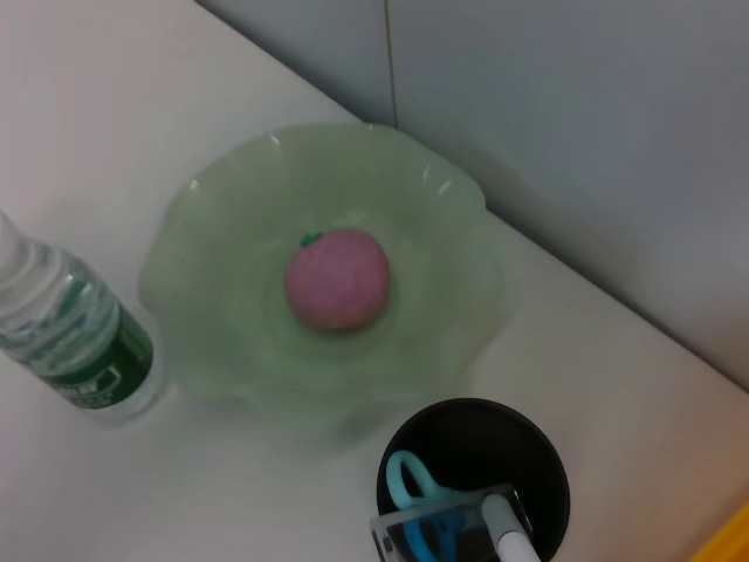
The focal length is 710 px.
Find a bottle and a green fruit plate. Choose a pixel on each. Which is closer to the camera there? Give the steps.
Bottle: at (66, 328), depth: about 35.9 cm
Green fruit plate: at (235, 225), depth: about 48.1 cm
Depths: 35.9 < 48.1
Closer: bottle
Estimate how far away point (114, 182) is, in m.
0.542
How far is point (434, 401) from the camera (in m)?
0.431
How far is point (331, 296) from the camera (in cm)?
42.3
